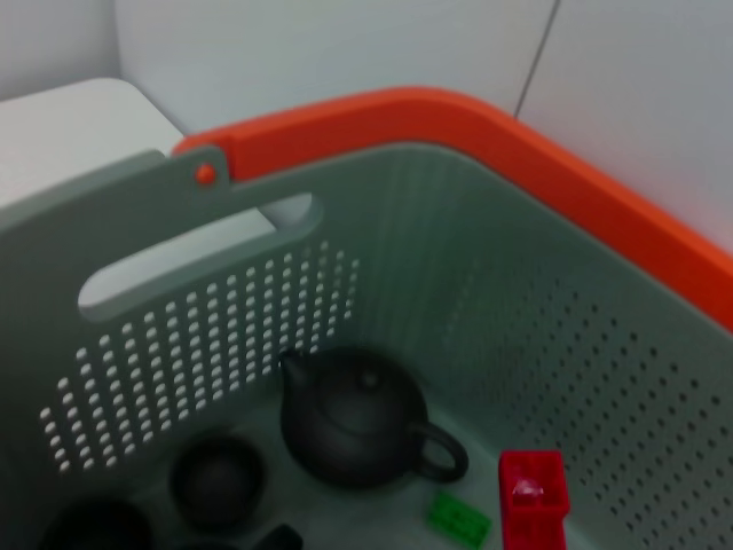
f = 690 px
Q1. The black teapot: how wide? Don't use digits.
A1. eight centimetres

Q2. distance from camera to the black teapot? Don't use digits.
A2. thirty-six centimetres

